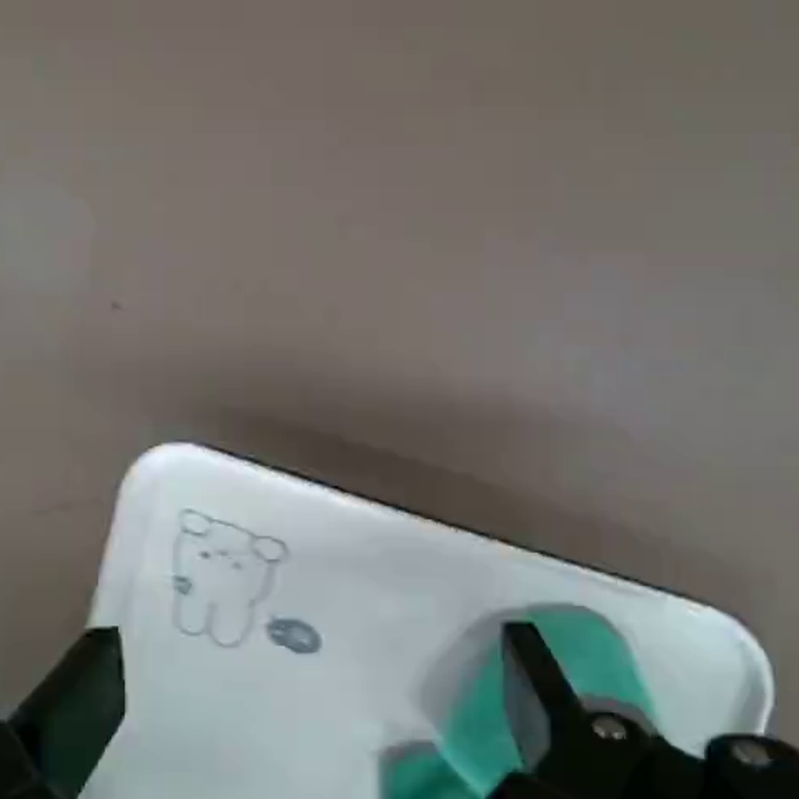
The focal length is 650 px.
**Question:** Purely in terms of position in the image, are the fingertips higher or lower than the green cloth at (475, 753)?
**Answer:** higher

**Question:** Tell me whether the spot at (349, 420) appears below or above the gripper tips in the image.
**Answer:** above

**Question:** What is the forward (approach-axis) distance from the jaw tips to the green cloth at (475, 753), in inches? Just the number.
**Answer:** 3.9

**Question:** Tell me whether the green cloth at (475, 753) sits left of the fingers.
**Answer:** no

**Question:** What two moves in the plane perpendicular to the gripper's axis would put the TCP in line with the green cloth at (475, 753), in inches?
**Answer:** 2.3 to the right / 4.1 down

